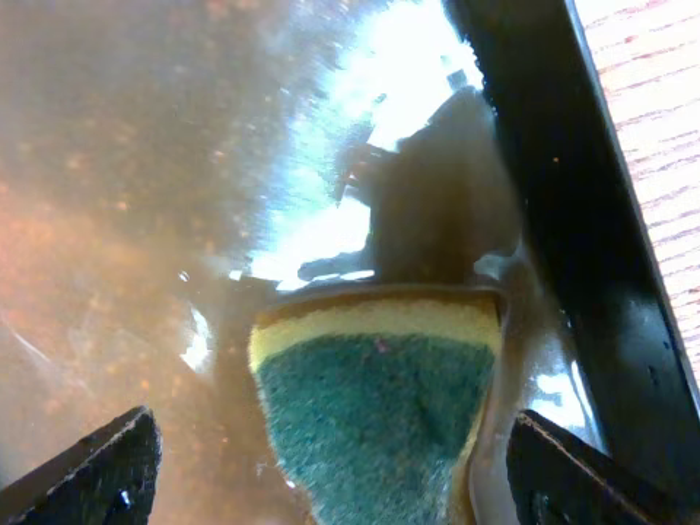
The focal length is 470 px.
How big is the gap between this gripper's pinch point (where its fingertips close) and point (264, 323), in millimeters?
39

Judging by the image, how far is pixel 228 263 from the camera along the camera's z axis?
0.121m

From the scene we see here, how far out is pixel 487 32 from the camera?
10.4cm

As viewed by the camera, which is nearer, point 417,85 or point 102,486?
point 102,486

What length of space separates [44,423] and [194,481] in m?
0.048

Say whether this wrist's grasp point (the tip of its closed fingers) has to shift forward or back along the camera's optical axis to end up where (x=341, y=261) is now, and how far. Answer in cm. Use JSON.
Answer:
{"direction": "forward", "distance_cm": 2.4}

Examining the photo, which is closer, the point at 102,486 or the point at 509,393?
the point at 102,486

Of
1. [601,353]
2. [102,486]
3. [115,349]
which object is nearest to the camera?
[102,486]

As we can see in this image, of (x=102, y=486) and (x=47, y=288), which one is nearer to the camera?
(x=102, y=486)

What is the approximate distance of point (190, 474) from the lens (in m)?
0.134

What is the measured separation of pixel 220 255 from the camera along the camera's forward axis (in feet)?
0.398

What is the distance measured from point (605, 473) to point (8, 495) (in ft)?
0.265

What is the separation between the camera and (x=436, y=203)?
11.4 centimetres

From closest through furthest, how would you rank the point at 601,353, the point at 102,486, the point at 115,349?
the point at 102,486 → the point at 601,353 → the point at 115,349

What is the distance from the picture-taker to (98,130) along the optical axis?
0.386 ft

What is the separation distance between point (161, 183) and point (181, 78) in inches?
1.04

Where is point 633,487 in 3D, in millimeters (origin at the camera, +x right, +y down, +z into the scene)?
(38, 30, 64)

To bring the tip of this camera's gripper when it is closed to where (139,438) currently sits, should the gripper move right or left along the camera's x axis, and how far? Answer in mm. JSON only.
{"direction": "left", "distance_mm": 35}

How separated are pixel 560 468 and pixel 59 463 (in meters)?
0.077

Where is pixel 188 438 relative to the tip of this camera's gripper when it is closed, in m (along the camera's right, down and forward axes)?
(-0.042, 0.015, 0.037)

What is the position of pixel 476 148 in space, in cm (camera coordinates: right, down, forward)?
(2.9, -2.7, 11.1)

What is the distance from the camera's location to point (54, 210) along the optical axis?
0.403 feet

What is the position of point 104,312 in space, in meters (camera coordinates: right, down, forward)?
(-0.068, 0.014, 0.127)

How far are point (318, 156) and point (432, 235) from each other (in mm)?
33

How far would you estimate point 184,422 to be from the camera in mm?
131

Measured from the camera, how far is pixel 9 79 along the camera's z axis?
0.117 meters
